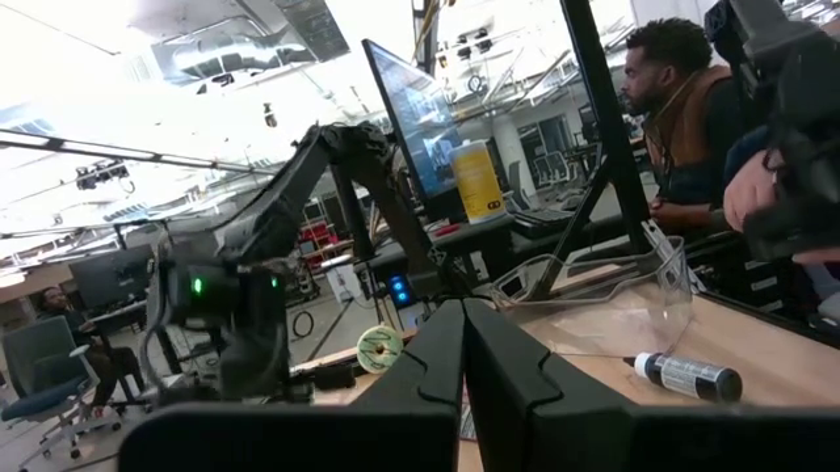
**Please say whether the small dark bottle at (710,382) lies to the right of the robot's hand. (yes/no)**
yes

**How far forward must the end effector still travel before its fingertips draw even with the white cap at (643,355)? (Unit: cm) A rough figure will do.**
30 cm

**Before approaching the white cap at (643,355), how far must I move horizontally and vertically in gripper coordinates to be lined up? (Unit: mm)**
232 mm right, 225 mm down

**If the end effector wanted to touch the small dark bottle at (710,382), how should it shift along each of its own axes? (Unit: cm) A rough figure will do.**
25 cm right, 20 cm down, 22 cm forward

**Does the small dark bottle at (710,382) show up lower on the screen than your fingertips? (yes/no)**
yes

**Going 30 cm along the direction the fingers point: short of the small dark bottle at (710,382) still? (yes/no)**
no

